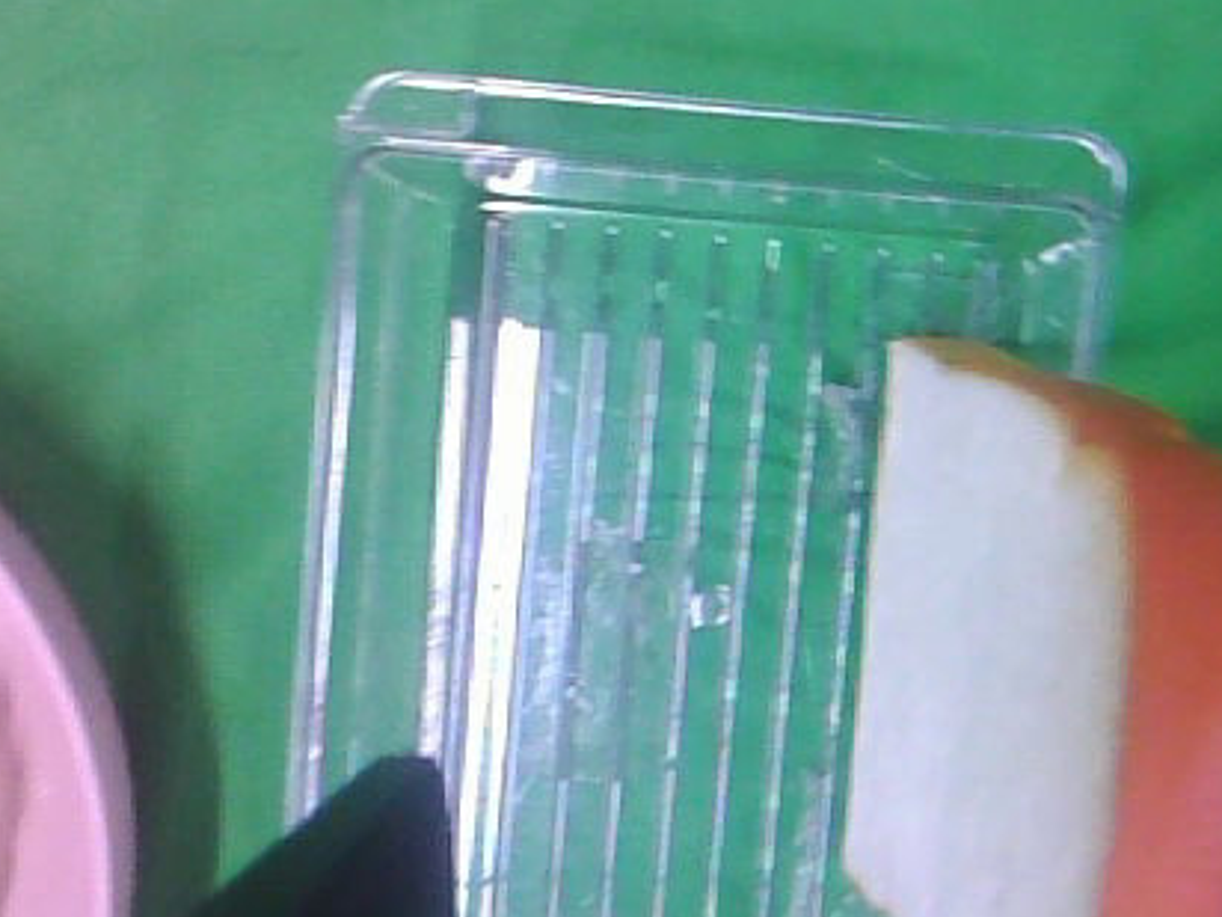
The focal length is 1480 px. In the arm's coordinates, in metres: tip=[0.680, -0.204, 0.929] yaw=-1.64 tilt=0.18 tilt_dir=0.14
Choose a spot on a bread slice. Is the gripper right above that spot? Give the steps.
Bread slice: pixel (1063, 689)
Spot straight below the gripper: (846, 444)
Error right in the image: about 0.028 m
Error up in the image: about -0.009 m
Image right, in the arm's axes = (cos(yaw), sin(yaw)) = (cos(-1.64), sin(-1.64)) = (-0.069, -0.998)
Image up, in the arm's axes = (-sin(yaw), cos(yaw)) = (0.998, -0.069)
Move = error right * image right + error up * image up = 0.028 * (-0.069, -0.998) + (-0.009) * (0.998, -0.069) = (-0.011, -0.027) m
Target = tip + move = (0.680, -0.204) + (-0.011, -0.027) = (0.669, -0.231) m
Length of the move = sqrt((-0.011)^2 + (-0.027)^2) = 0.029 m
Lined up (within 0.02 m)? 0.029 >= 0.02, so no
